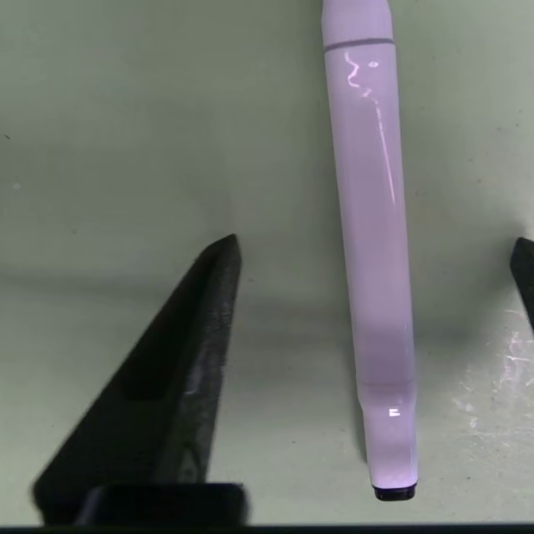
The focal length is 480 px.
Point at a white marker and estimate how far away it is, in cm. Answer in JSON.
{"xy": [368, 148], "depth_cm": 11.0}
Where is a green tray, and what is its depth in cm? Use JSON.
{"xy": [86, 148], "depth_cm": 12.4}
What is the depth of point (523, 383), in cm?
13.7
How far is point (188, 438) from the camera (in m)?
0.078
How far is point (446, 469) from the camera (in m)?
0.143
